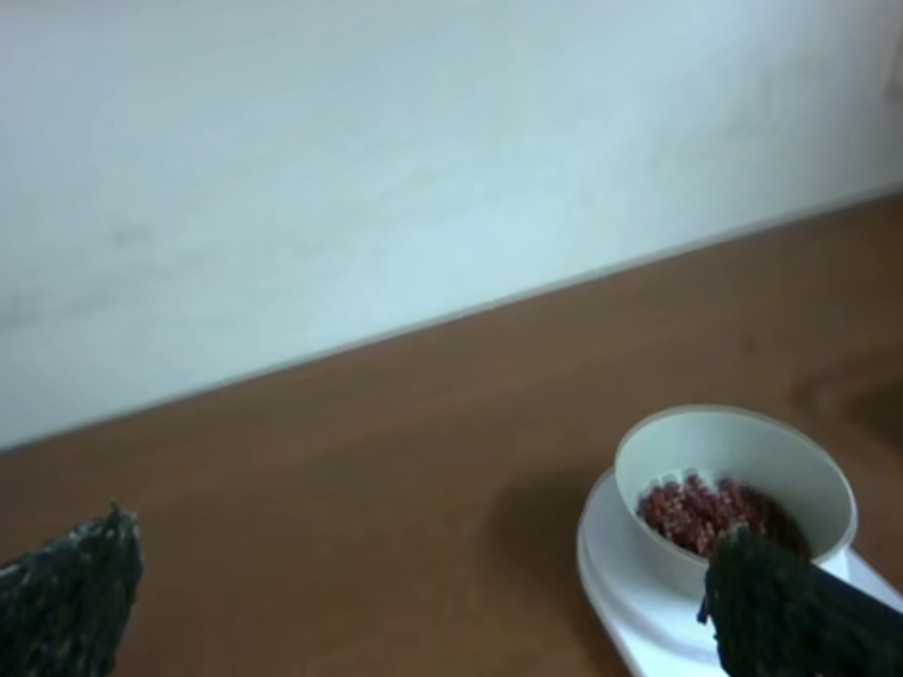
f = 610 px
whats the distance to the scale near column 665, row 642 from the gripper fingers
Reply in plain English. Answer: Measured from the fingertips, the scale is 0.291 metres away.
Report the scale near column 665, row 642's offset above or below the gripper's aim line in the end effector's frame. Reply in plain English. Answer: The TCP, moving up or down in gripper coordinates to center on the scale near column 665, row 642, needs to go 0.216 metres down.
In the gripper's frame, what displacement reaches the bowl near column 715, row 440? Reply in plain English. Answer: The hand-frame displacement from the fingertips to the bowl near column 715, row 440 is 0.180 metres right, 0.155 metres down and 0.248 metres forward.
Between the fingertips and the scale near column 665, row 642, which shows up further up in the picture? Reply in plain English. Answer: The fingertips are further up in the picture.
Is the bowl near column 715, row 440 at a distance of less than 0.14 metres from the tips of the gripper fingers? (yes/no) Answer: No
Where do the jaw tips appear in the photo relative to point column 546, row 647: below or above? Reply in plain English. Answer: The jaw tips appear above point column 546, row 647 in the photo.
